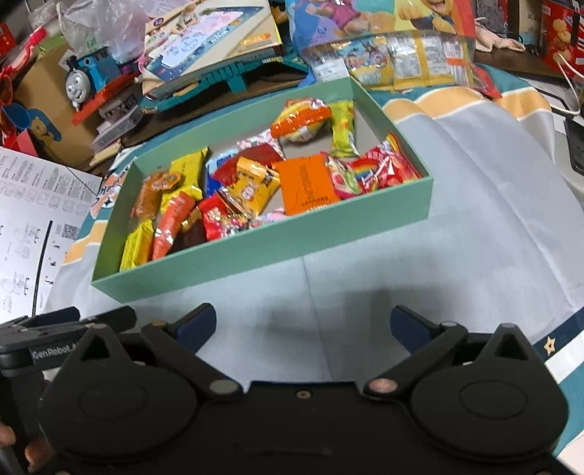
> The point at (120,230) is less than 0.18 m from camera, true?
no
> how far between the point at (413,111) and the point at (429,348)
I'd say 35.9 cm.
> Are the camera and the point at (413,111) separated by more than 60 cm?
no
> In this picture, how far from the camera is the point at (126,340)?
I'd estimate 7.2 cm.
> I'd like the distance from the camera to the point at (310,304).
About 23.5 cm.
